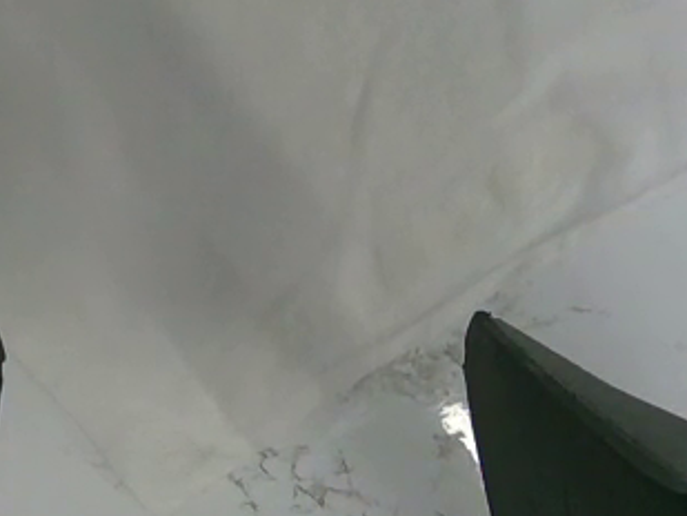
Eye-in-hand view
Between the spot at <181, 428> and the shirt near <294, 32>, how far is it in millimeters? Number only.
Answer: 104
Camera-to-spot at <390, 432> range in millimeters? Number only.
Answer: 232
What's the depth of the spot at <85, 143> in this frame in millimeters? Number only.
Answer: 185
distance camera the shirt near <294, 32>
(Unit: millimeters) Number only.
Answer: 181
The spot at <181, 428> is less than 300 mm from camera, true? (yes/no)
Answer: Yes.
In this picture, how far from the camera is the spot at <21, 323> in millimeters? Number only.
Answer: 202
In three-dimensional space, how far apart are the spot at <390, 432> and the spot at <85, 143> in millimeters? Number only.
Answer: 108
